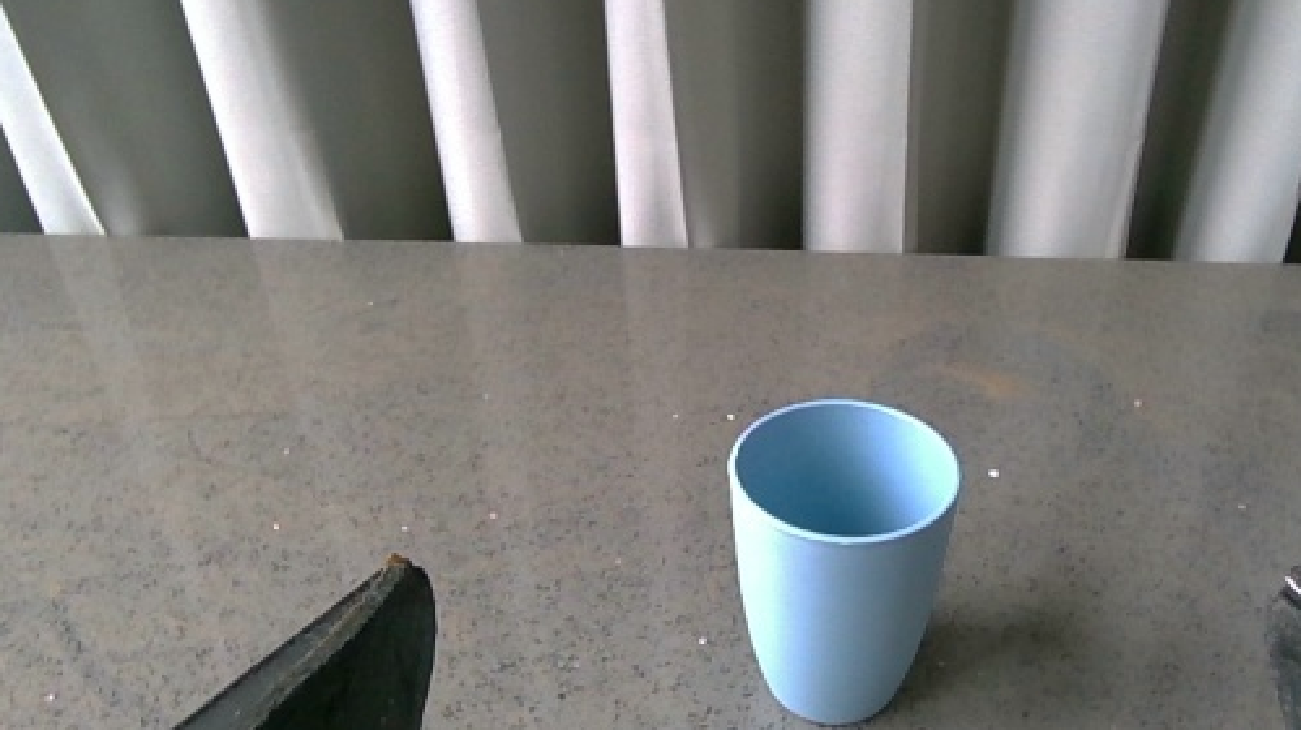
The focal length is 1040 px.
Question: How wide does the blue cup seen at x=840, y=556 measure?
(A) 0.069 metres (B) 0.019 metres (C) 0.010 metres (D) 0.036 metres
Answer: A

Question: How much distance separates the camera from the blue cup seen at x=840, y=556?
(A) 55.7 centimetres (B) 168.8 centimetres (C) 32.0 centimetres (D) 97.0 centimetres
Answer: C

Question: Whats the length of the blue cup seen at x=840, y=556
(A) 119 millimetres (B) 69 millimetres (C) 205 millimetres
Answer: A

